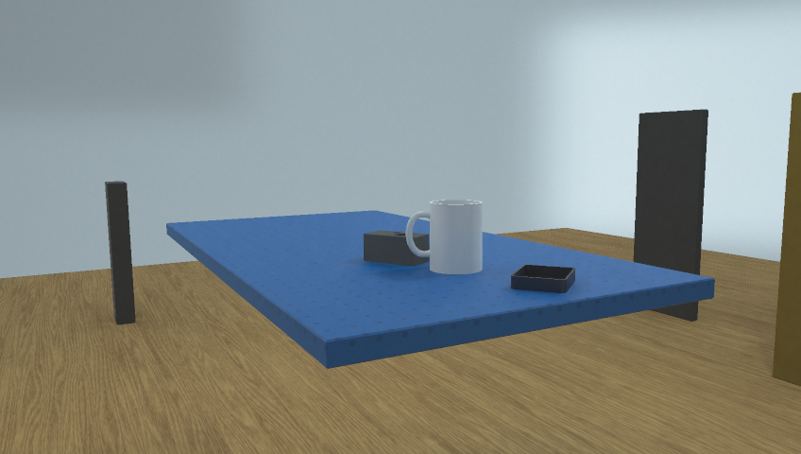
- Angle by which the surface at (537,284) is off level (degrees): 90
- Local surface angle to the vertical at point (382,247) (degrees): 0
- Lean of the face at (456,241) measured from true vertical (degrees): 0
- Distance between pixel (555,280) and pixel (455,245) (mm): 172
